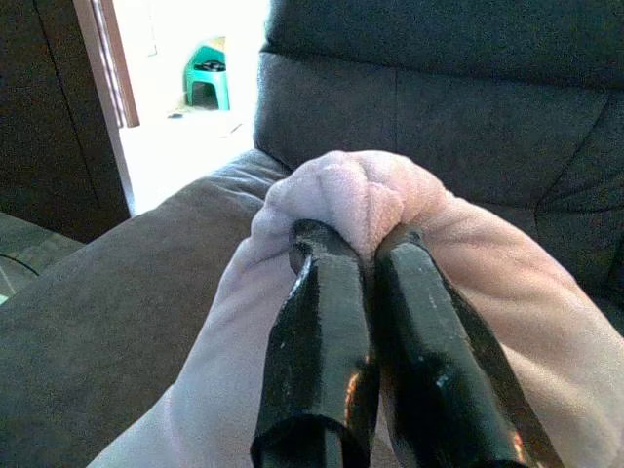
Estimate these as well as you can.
Input: Let me know the depth of the spot at pixel column 496, row 313.
Output: Somewhere near 10.7 cm.
Input: closer one? the spot at pixel column 518, row 52 / the spot at pixel column 32, row 364
Output: The spot at pixel column 32, row 364, by the look of it.
Input: Depth of the spot at pixel column 363, row 32 from the viewer?
Output: 62.2 cm.
Input: Give me the depth of the spot at pixel column 450, row 136.
Output: It's roughly 62.7 cm from the lens.
Input: More than 20 cm between the camera and the spot at pixel column 495, row 248? True or false?
Output: False
Input: please estimate depth for the spot at pixel column 387, row 64
Output: I'd estimate 63.5 cm.
